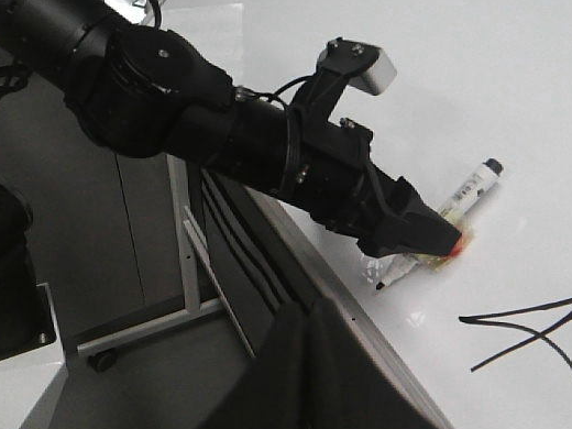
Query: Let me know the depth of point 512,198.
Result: The range from the camera to point 512,198 is 15.0 inches.
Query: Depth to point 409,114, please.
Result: From the lens, point 409,114 is about 18.3 inches away.
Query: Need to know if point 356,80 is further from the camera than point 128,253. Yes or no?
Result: no
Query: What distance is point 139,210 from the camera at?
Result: The depth of point 139,210 is 45.0 inches.
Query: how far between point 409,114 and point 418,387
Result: Going straight from point 409,114 to point 418,387 covers 8.9 inches.
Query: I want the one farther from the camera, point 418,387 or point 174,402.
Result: Of point 418,387 and point 174,402, the one sitting further away is point 174,402.
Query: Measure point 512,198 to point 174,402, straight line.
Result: The actual distance between point 512,198 and point 174,402 is close to 42.7 inches.
